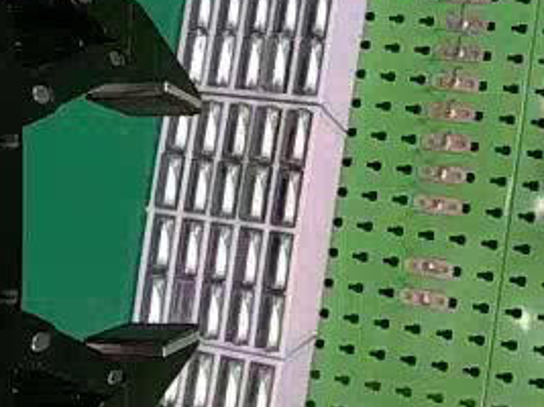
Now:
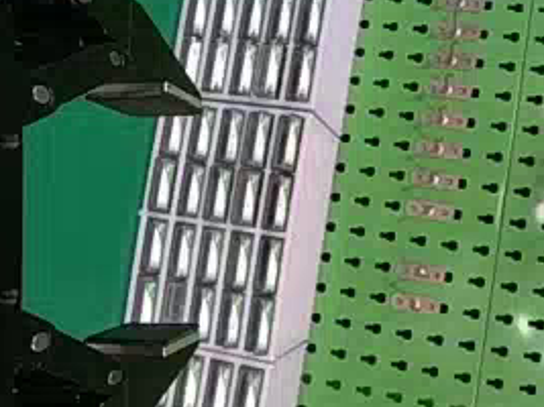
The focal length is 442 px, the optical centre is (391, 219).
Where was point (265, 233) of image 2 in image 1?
[275, 228]
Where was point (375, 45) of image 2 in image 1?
[382, 38]
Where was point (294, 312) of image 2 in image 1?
[303, 308]
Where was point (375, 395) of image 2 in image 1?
[384, 390]
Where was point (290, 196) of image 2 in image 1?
[299, 191]
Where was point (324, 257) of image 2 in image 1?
[332, 252]
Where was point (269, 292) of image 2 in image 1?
[280, 287]
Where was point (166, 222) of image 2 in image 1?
[173, 219]
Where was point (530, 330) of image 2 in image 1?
[540, 324]
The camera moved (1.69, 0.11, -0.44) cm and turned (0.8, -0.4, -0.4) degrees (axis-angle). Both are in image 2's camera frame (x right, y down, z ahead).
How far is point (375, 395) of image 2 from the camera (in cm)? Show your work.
In image 1: (384, 390)
Lens distortion: small
With the camera's turn undone = (384, 390) rotated by (-0.8, 0.4, 0.4) degrees = (386, 397)
Disparity in x = 386 - 375 = 11 px
Pixels from centre = 386 - 391 = -5 px
Depth = (focal length × move right - pixels from centre × move ahead) / disparity = (442 × 1.69 - (-5) × (-0.44)) / 11 = (746.98 - 2.2) / 11 = 744.78 / 11 = 67.7 cm
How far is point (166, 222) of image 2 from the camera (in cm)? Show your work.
In image 1: (173, 219)
Lens distortion: small
With the camera's turn undone = (173, 219) rotated by (-0.8, 0.4, 0.4) degrees = (177, 224)
Disparity in x = 177 - 166 = 11 px
Pixels from centre = 177 - 391 = -214 px
Depth = (focal length × move right - pixels from centre × move ahead) / disparity = (442 × 1.69 - (-214) × (-0.44)) / 11 = (746.98 - 94.16) / 11 = 652.82 / 11 = 59.3 cm
